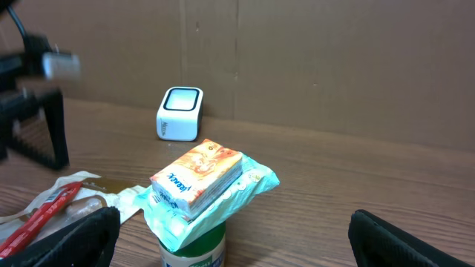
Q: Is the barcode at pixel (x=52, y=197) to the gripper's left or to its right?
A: Left, judging by the image.
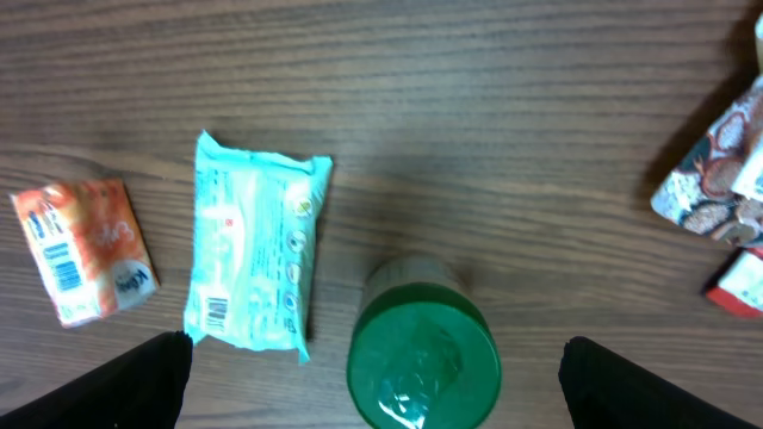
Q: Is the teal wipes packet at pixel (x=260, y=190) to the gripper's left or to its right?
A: Left, judging by the image.
